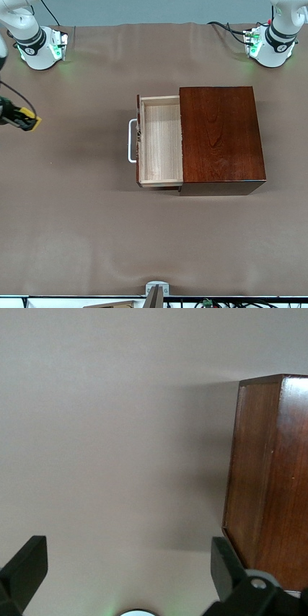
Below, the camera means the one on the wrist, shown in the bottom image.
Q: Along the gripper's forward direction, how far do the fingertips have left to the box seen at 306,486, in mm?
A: 255
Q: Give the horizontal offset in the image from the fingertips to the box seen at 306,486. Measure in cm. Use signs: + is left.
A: -25.1
